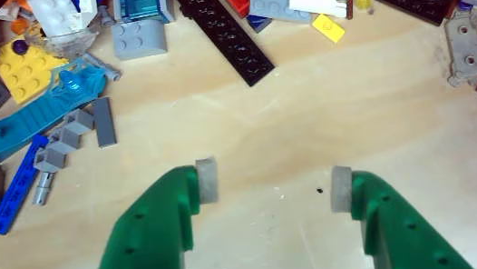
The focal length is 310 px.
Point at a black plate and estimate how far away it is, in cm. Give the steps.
Location: (223, 30)
Endpoints: (209, 39), (233, 18)
Apparent size = sqrt((233 - 209)**2 + (39 - 18)**2) = 32 px
Real size ~ 2.0 cm
Depth = focal length * real size / apparent size = 310 * 2.0 / 32 = 19.4 cm
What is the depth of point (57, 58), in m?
0.195
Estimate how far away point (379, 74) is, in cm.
20.0
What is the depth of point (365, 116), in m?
0.196
